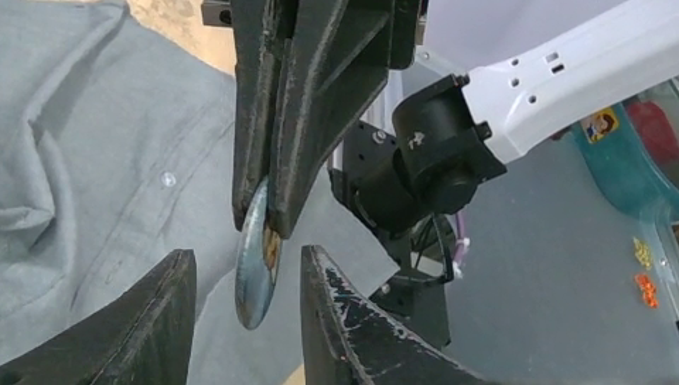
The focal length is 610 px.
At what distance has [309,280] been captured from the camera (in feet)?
0.399

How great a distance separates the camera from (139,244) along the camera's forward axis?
0.405 meters

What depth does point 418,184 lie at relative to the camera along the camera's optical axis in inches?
19.22

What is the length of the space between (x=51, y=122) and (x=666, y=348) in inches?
28.22

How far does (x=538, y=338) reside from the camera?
0.626m

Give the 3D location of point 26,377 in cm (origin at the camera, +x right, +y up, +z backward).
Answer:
(-3.7, -2.2, -7.0)

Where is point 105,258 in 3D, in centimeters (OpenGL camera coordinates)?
(-15.4, -4.3, -38.8)

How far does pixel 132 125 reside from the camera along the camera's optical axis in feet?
1.492

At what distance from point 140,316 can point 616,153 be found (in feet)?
2.769

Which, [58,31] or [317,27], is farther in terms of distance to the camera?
[58,31]

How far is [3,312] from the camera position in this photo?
0.252 m

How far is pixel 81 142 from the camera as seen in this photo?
1.384 ft

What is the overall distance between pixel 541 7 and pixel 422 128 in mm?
354

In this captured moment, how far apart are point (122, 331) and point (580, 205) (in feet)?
2.626

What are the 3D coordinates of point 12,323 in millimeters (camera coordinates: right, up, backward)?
(-144, -57, -256)

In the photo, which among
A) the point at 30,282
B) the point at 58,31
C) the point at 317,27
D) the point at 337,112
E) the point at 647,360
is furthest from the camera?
the point at 647,360

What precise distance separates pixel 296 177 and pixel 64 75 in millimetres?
318

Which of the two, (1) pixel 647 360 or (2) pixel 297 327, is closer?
(2) pixel 297 327

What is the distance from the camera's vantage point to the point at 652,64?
0.414 meters

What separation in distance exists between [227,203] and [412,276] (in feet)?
0.591

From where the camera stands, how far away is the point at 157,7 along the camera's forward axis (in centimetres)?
54.6

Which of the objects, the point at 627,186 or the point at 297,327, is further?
the point at 627,186

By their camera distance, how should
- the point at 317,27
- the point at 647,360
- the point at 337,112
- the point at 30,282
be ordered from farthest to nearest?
1. the point at 647,360
2. the point at 30,282
3. the point at 337,112
4. the point at 317,27
